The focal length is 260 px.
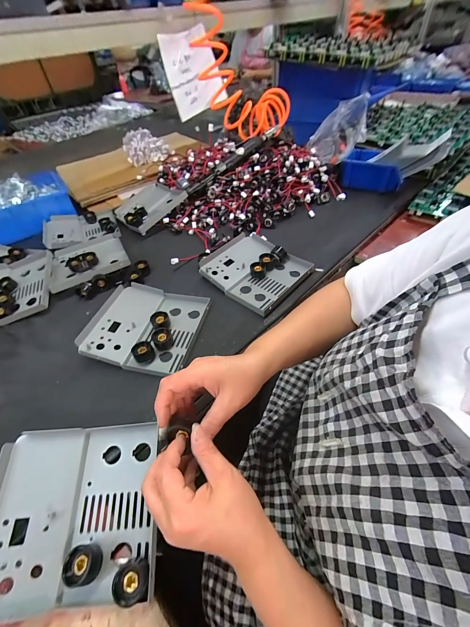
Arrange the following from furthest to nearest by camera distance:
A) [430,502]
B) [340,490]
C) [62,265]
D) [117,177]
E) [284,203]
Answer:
1. [117,177]
2. [284,203]
3. [62,265]
4. [340,490]
5. [430,502]

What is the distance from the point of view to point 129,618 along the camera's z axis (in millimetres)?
242

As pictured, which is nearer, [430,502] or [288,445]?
[430,502]

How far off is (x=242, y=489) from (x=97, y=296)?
44.9 cm

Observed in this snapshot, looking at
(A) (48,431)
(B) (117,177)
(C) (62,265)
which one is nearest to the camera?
(A) (48,431)

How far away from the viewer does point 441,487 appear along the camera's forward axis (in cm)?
16.3

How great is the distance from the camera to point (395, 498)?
7.03 inches

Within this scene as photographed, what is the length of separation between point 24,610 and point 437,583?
0.341 m

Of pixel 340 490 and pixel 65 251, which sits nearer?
pixel 340 490

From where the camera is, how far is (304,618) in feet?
0.629

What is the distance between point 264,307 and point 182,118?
0.701 meters

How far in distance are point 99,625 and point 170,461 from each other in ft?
0.571

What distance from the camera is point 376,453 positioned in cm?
20.4

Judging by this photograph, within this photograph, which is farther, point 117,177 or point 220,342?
point 117,177

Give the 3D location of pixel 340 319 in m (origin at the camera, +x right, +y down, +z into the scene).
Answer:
(0.136, 0.007, 0.339)

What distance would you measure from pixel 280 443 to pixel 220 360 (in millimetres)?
232

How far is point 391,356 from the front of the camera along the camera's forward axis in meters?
0.197

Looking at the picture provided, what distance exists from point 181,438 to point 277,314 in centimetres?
26.7

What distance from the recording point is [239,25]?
3.234 feet

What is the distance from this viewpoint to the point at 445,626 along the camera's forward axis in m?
0.131

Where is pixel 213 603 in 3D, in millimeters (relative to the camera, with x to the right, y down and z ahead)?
(-28, 372, 337)

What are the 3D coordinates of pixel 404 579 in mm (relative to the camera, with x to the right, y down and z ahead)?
(99, 156, 154)

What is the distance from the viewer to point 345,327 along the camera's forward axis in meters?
0.342
